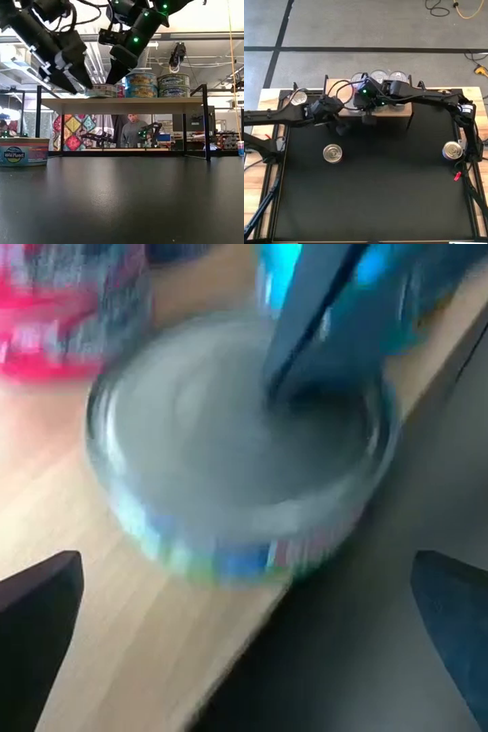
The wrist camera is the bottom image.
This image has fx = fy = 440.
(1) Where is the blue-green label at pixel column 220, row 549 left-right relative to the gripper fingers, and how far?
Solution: left 0.7 cm
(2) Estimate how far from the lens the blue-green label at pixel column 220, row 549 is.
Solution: 12.9 cm
